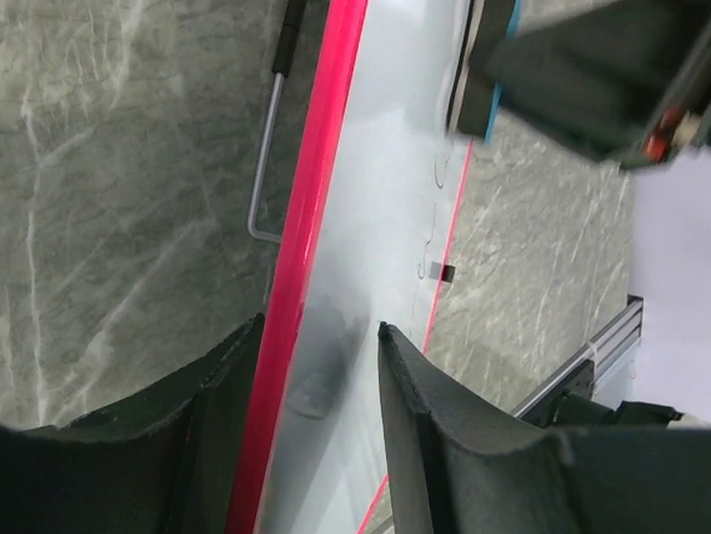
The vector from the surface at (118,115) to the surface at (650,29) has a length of 24 cm.
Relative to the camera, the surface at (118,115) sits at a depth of 23 cm.
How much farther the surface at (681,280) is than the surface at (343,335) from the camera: 61 cm.
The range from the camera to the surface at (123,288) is 25 cm.
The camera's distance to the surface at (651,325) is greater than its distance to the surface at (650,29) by 60 cm.
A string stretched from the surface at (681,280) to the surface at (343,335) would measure 79 cm.
